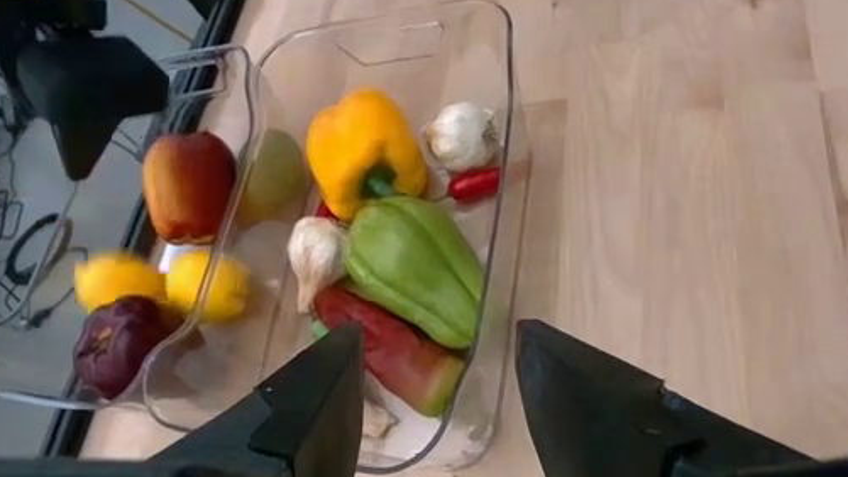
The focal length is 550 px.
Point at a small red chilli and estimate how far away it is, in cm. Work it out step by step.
Pixel: (474, 185)
Edge pixels: (448, 190), (498, 182)
Span in the image = √((498 − 448)² + (190 − 182)²) = 51 px
Physical span ≈ 3.4 cm
Distance from the camera = focal length × physical span ÷ span in the image = 550 × 3.4 ÷ 51 = 36.7 cm
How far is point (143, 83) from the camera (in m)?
0.278
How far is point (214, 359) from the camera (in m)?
0.407
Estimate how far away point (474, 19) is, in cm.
45.3
